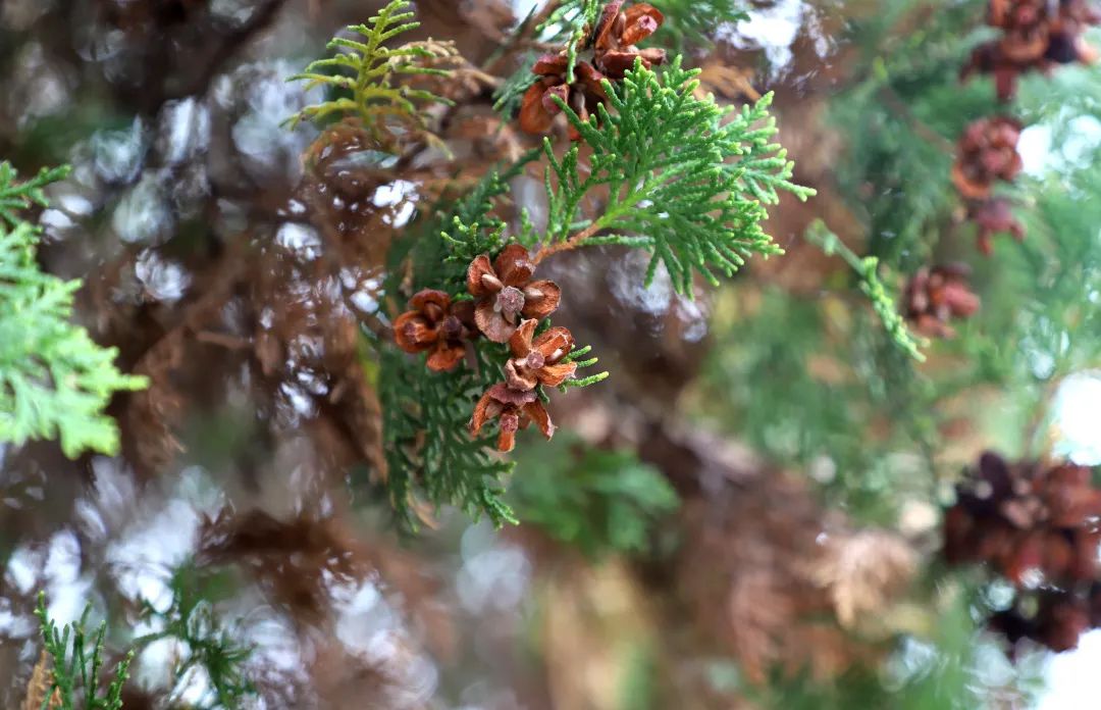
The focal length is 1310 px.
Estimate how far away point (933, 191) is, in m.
0.384
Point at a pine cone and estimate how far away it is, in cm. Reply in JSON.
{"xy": [509, 292], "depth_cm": 24.8}
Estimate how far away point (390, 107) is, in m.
0.298
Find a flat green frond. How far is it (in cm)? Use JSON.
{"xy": [455, 393], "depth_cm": 28.5}
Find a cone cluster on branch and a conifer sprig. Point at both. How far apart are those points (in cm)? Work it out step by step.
Cone cluster on branch: pixel (497, 323), depth ≈ 25.3 cm
Conifer sprig: pixel (672, 176), depth ≈ 26.6 cm
Gap across the image ≈ 4.6 cm
Depth gap = 26.6 − 25.3 = 1.3 cm
Total distance = √(gap across the image² + depth gap²) = √(4.6² + 1.3²) = 4.8 cm
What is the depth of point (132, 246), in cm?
34.6
